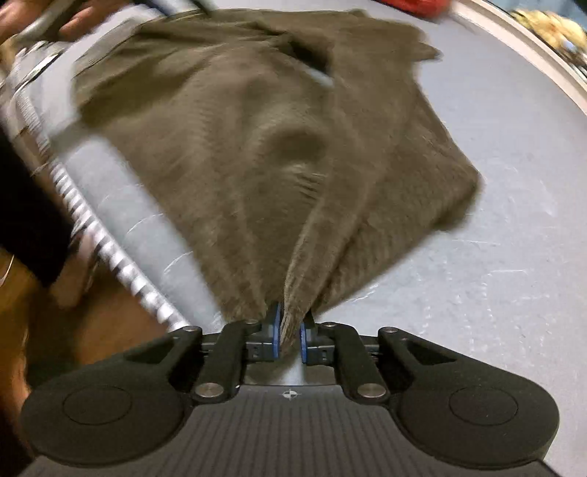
Which would the camera see as farther away: point (134,114) or point (518,358)?
Point (134,114), I'd say.
Report the depth value at point (432,77). Roughly is fine.
Estimated at 35 cm.
the depth at point (430,324)? Roughly is fine.
Its depth is about 19 cm.
depth from camera for point (166,128)
Roughly is fine.
Somewhere near 22 cm.
Which object, point (131,217) or point (485,105), has more distance to the camera?
I think point (485,105).
If I drew a straight line from point (131,217) to point (430,324), how long would it be? Roughly is fine.
Straight line: 26 cm.
